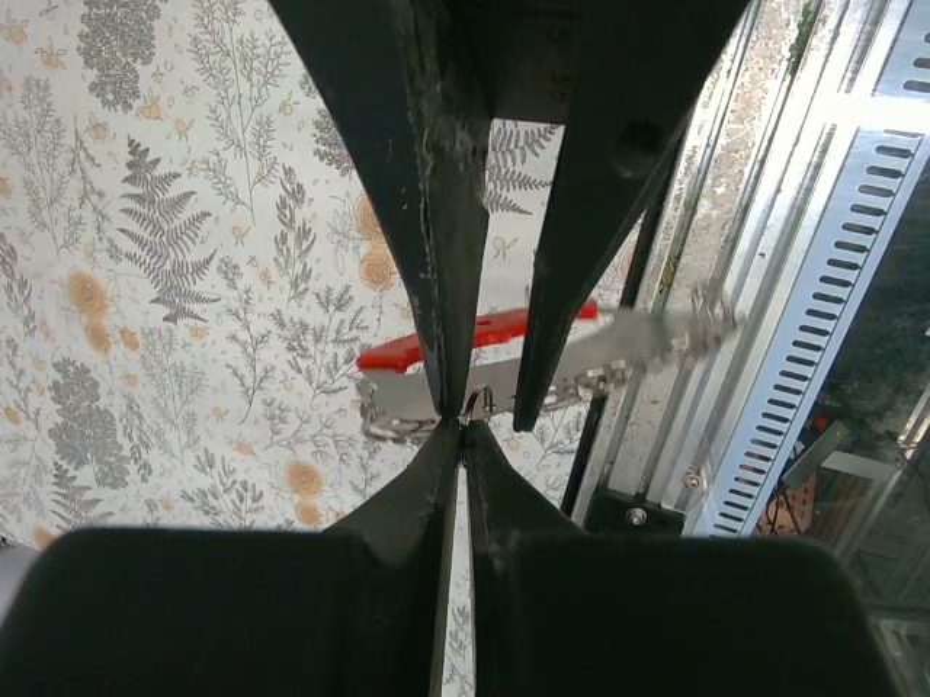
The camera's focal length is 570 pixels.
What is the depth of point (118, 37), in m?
0.42
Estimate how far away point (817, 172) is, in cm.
32.8
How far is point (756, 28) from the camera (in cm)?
31.2
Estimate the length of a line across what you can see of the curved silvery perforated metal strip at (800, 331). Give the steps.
Actual size ≈ 4.0 cm
Opposite edges: (779, 321), (837, 348)
Size in the image = √((837 − 779)² + (348 − 321)²) = 64 px
